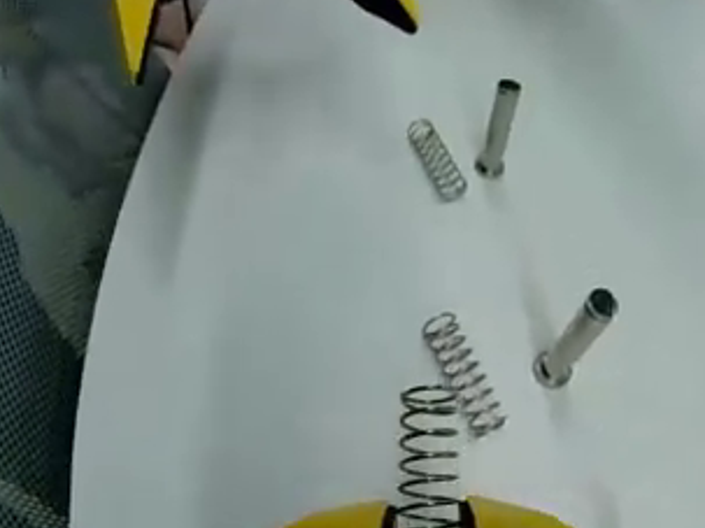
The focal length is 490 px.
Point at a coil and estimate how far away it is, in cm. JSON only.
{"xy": [424, 419], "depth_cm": 18.7}
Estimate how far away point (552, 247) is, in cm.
23.9
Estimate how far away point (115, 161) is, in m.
0.27
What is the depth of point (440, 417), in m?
0.19
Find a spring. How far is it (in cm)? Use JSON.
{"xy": [445, 338], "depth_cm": 20.5}
